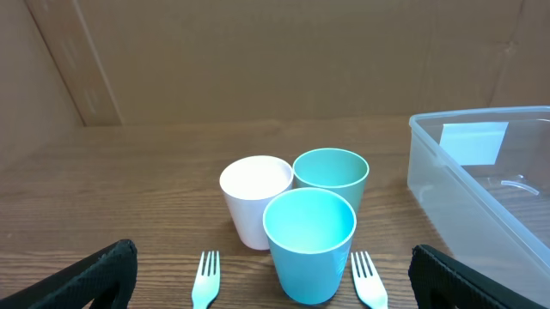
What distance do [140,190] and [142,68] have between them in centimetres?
29.3

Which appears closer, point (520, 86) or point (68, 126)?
point (520, 86)

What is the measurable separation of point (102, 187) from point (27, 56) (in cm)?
34.7

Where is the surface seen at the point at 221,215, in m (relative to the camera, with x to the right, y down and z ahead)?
(-0.071, 0.077, 0.363)

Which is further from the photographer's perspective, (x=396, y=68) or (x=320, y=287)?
(x=396, y=68)

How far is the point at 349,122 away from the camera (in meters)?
0.582

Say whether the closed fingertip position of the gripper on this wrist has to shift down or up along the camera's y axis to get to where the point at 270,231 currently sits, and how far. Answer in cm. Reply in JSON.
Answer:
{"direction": "down", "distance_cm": 3.1}

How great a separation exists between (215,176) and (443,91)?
48.5 centimetres

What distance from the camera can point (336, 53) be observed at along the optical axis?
541mm

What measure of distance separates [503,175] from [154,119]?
659 millimetres

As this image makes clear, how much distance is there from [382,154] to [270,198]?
0.928 ft

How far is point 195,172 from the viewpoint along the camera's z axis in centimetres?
45.6

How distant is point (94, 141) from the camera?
1.956 ft

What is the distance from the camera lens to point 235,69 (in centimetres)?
57.0

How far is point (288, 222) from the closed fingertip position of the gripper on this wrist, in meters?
0.174

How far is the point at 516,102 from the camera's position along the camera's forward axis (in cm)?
56.8

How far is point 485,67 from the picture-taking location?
0.536 meters

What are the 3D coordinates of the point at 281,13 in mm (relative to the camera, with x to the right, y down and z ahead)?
(10, -261, 510)

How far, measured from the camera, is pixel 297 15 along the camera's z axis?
510 mm

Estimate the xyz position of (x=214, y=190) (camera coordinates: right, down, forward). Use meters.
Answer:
(-0.090, 0.052, 0.409)

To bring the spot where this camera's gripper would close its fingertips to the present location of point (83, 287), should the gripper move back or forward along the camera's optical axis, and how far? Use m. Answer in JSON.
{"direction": "back", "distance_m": 0.026}

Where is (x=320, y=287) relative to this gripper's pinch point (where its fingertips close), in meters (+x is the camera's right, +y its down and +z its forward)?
(0.038, 0.075, 0.132)

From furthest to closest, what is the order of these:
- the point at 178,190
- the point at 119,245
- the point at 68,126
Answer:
the point at 68,126 → the point at 178,190 → the point at 119,245

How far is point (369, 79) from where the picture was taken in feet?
1.848

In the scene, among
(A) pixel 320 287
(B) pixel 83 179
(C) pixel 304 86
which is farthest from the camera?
(C) pixel 304 86

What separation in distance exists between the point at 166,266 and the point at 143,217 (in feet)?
0.329

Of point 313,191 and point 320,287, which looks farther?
point 313,191
